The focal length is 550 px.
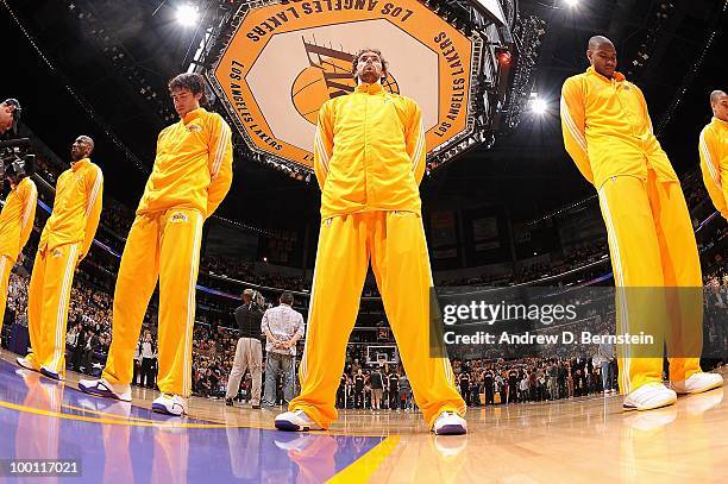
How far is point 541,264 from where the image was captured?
21.4 meters

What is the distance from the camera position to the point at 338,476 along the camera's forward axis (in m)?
0.94

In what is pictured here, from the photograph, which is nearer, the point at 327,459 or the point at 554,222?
the point at 327,459

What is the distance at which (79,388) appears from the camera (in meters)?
3.36

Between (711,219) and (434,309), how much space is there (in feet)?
45.4

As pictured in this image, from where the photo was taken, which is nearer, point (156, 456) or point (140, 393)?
point (156, 456)

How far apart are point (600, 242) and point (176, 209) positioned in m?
19.0

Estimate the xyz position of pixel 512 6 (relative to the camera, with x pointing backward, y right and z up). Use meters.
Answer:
(-8.58, 2.30, 3.66)

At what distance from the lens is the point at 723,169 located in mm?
3930

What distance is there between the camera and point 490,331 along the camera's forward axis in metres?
21.4

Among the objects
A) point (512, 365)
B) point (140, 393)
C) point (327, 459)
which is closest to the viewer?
point (327, 459)

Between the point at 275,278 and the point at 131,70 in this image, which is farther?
the point at 275,278

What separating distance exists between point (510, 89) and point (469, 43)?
5.29ft

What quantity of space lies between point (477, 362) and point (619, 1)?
36.5 feet

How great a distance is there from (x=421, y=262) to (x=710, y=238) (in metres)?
14.2

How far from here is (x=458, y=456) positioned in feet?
4.25

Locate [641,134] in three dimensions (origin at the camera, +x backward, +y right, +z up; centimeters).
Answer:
(-283, 142, 55)

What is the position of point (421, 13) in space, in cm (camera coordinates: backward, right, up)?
(-848, 89, 351)

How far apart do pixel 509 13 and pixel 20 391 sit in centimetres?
837

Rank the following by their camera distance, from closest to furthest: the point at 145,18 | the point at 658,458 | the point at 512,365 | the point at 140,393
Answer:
the point at 658,458 → the point at 140,393 → the point at 145,18 → the point at 512,365

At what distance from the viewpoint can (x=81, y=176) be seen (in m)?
4.63

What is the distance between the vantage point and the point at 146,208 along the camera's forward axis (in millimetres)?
3203

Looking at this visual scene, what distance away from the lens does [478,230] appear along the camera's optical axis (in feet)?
74.5
